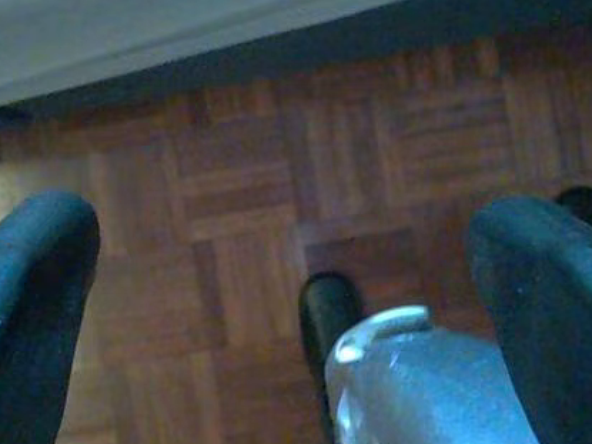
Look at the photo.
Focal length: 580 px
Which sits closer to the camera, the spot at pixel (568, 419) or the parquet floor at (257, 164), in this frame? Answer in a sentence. Comparing the spot at pixel (568, 419) and the parquet floor at (257, 164), the smaller distance from the camera belongs to the spot at pixel (568, 419).
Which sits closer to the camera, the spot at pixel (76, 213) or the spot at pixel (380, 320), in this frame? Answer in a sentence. Comparing the spot at pixel (76, 213) and the spot at pixel (380, 320), the smaller distance from the camera belongs to the spot at pixel (76, 213).
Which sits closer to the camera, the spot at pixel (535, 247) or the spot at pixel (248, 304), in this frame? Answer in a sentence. Comparing the spot at pixel (535, 247) and the spot at pixel (248, 304), the smaller distance from the camera belongs to the spot at pixel (535, 247).
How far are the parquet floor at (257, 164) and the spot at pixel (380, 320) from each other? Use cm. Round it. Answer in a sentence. Measured in 3D, the distance from the parquet floor at (257, 164) to the spot at pixel (380, 320) is 26 cm.
